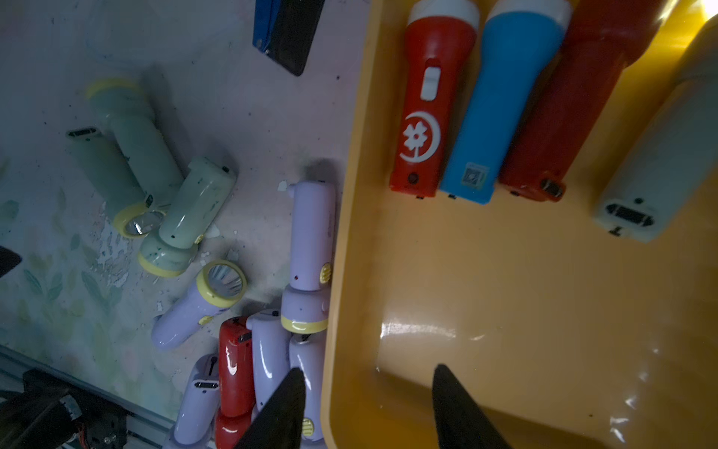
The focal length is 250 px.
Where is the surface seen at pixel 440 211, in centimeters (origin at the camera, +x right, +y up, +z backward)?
(6.6, 1.6, -21.4)

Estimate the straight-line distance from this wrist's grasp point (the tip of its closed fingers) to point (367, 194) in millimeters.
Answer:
112

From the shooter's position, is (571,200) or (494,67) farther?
(571,200)

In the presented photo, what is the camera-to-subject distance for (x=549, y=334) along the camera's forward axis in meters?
0.204

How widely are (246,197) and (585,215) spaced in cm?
29.9

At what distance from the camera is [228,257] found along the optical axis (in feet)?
0.922

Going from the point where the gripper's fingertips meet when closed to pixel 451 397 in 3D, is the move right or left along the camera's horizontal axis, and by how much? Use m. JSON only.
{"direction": "right", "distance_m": 0.026}

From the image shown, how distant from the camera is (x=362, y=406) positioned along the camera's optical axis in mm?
223

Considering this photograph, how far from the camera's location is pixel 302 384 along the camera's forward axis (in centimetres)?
9.1

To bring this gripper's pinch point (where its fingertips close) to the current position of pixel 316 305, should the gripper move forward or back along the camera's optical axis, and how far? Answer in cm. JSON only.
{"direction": "forward", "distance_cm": 11.9}

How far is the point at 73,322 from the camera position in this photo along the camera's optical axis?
0.362 metres

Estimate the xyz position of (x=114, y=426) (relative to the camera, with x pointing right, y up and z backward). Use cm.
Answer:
(-34.3, -25.0, -34.8)

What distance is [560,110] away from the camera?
0.157m

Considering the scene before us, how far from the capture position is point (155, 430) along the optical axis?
345mm

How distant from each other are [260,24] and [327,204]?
0.148 metres

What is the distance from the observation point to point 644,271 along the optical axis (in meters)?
0.182

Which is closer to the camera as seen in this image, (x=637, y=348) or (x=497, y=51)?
(x=497, y=51)

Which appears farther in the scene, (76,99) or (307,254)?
(76,99)

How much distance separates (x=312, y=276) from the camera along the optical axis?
0.709ft

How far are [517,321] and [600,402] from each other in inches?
3.28

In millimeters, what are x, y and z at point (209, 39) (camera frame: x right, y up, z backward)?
(-155, 181, -255)

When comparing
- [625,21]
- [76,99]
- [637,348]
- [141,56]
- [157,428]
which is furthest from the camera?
[157,428]

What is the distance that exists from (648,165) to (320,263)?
223mm

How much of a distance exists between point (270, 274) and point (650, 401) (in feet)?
1.086

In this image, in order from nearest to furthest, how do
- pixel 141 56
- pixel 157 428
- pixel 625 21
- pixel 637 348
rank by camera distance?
pixel 625 21
pixel 637 348
pixel 141 56
pixel 157 428

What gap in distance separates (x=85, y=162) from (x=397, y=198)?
1.074 ft

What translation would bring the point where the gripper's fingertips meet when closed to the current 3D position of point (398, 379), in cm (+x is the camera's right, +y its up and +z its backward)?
(3.4, -8.1, -14.7)
